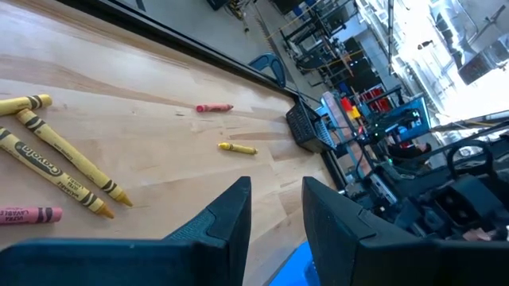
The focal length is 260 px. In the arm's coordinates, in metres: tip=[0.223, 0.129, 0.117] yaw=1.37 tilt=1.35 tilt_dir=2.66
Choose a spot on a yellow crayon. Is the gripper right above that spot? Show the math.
Yellow crayon: pixel (37, 126)
Going straight down, the gripper lands at: (106, 274)
Offset right in the picture ≈ -0.085 m
Offset up in the picture ≈ 0.062 m
Picture right, in the arm's axes = (cos(yaw), sin(yaw)) = (cos(1.37), sin(1.37)) = (0.199, 0.980)
Picture up, in the arm's axes = (-sin(yaw), cos(yaw)) = (-0.980, 0.199)
Move = offset right × picture right + offset up × picture up = -0.085 × (0.199, 0.980) + 0.062 × (-0.980, 0.199) = (-0.078, -0.071) m
New position = tip + move = (0.223, 0.129) + (-0.078, -0.071) = (0.145, 0.058) m
Distance to move = √((-0.078)² + (-0.071)²) = 0.105 m
Lined up (within 0.02 m)? 0.105 ≥ 0.02, so no
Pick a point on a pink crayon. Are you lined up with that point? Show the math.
Pink crayon: pixel (13, 214)
Going straight down, the gripper lands at: (106, 274)
Offset right in the picture ≈ -0.063 m
Offset up in the picture ≈ 0.008 m
Picture right, in the arm's axes = (cos(yaw), sin(yaw)) = (cos(1.37), sin(1.37)) = (0.199, 0.980)
Picture up, in the arm's axes = (-sin(yaw), cos(yaw)) = (-0.980, 0.199)
Move = offset right × picture right + offset up × picture up = -0.063 × (0.199, 0.980) + 0.008 × (-0.980, 0.199) = (-0.020, -0.060) m
New position = tip + move = (0.223, 0.129) + (-0.020, -0.060) = (0.203, 0.069) m
Distance to move = √((-0.020)² + (-0.060)²) = 0.063 m
Lined up (within 0.02 m)? 0.063 ≥ 0.02, so no
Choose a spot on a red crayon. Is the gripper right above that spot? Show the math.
Red crayon: pixel (207, 107)
Going straight down, the gripper lands at: (106, 274)
Offset right in the picture ≈ 0.035 m
Offset up in the picture ≈ 0.232 m
Picture right, in the arm's axes = (cos(yaw), sin(yaw)) = (cos(1.37), sin(1.37)) = (0.199, 0.980)
Picture up, in the arm's axes = (-sin(yaw), cos(yaw)) = (-0.980, 0.199)
Move = offset right × picture right + offset up × picture up = 0.035 × (0.199, 0.980) + 0.232 × (-0.980, 0.199) = (-0.220, 0.080) m
New position = tip + move = (0.223, 0.129) + (-0.220, 0.080) = (0.003, 0.209) m
Distance to move = √((-0.220)² + 0.080²) = 0.234 m
Lined up (within 0.02 m)? 0.234 ≥ 0.02, so no
